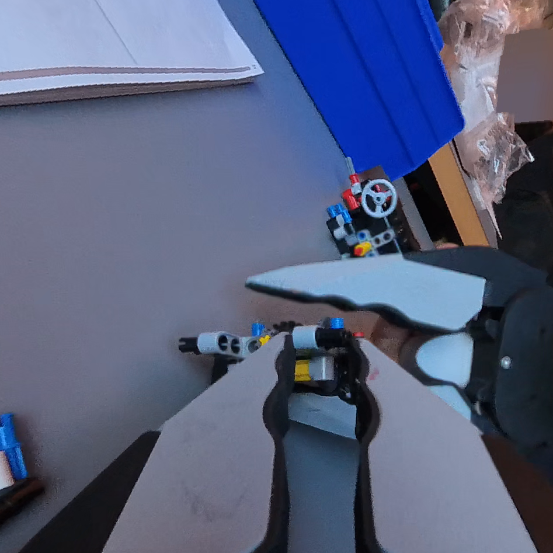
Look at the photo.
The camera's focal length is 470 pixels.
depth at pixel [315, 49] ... 41.3 cm.
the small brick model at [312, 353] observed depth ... 14.7 cm.
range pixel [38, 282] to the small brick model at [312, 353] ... 8.0 cm.
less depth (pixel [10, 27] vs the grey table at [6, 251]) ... The grey table at [6, 251].
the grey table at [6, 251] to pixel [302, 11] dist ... 33.0 cm.
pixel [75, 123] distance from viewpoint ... 18.6 cm.
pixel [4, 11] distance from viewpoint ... 17.5 cm.
